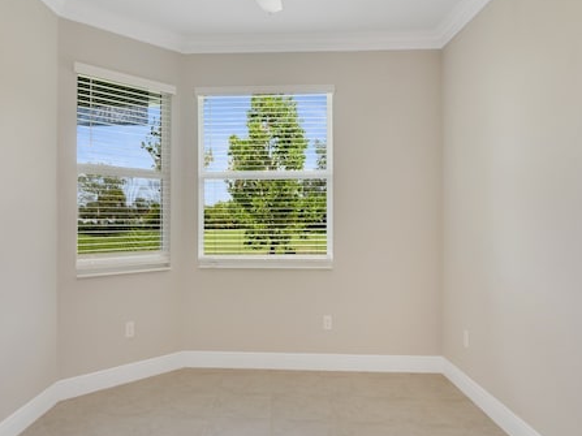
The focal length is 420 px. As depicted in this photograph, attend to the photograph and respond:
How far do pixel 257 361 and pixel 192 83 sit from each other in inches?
94.8

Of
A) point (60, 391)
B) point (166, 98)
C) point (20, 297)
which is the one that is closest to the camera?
point (20, 297)

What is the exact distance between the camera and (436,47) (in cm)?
358

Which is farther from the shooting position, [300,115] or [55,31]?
[300,115]

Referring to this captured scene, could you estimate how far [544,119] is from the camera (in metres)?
2.32

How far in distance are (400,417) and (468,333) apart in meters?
0.82

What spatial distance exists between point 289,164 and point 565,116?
195cm

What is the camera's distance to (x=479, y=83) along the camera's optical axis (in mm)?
3003

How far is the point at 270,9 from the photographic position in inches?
90.3

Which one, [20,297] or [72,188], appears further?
[72,188]

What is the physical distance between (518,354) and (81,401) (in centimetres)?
278

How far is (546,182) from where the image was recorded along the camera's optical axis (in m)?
2.31

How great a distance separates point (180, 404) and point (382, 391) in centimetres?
147

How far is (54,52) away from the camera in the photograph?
2.70 m

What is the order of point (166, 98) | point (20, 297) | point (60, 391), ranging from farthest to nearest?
point (166, 98) > point (60, 391) > point (20, 297)

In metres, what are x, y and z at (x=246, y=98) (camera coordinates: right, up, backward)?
(-0.39, 1.03, -3.57)

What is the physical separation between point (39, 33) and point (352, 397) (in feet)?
10.7

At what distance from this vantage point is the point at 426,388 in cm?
331

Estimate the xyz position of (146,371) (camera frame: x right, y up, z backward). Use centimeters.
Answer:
(-116, -122, -326)

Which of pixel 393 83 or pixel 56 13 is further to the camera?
pixel 393 83

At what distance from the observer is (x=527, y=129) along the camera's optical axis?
97.0 inches

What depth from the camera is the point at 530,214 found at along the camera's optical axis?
8.06 feet

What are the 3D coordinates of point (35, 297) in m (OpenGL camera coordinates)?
(-1.63, -0.51, -2.52)
